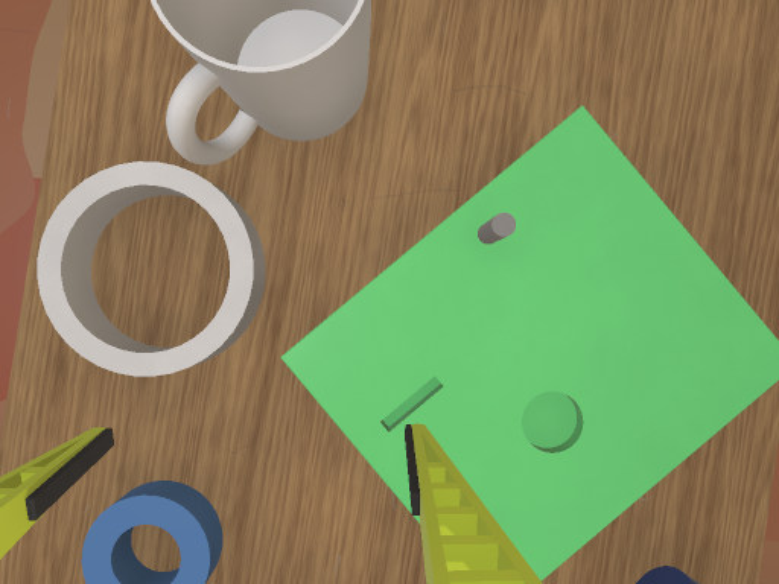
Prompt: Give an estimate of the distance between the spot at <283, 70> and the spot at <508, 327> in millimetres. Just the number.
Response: 136

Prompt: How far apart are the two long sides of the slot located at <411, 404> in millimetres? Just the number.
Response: 6

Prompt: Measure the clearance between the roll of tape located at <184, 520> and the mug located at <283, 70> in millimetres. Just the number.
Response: 151

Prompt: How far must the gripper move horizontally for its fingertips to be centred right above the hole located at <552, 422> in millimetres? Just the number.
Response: 106

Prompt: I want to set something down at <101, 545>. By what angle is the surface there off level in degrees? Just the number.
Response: 0

